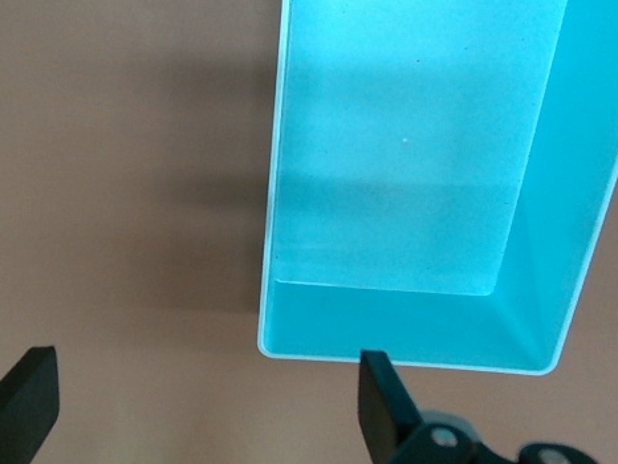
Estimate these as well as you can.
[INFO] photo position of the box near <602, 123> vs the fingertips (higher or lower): higher
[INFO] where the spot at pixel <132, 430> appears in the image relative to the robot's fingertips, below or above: below
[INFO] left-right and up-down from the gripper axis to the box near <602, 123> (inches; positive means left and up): [-11, 3]
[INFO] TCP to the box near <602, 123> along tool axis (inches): 8
